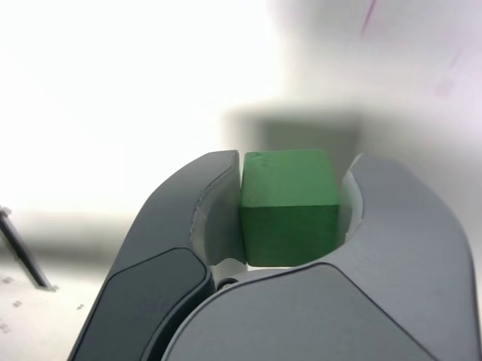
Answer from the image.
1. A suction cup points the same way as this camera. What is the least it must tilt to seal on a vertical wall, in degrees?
51
